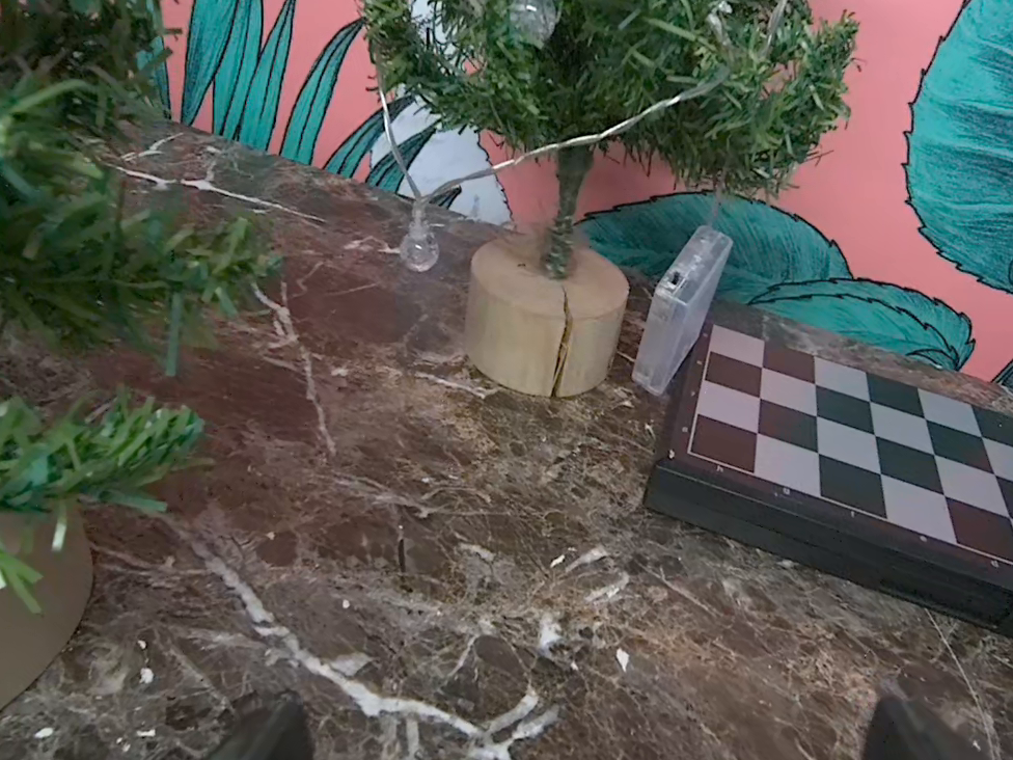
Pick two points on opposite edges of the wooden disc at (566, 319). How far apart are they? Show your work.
Actual size ≈ 8.6 cm
Endpoints: (468, 307), (620, 326)
Size in pixels = √((620 − 468)² + (326 − 307)²) = 153 px
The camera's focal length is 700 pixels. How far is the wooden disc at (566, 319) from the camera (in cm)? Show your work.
Depth = focal length × actual size ÷ size in pixels = 700 × 8.6 ÷ 153 = 39.3 cm
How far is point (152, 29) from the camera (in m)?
0.16
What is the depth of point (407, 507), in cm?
31.5
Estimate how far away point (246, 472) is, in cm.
31.3
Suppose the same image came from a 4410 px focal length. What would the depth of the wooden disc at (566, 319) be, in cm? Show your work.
Depth = focal length × actual size ÷ size in pixels = 4410 × 8.6 ÷ 153 = 247.9 cm
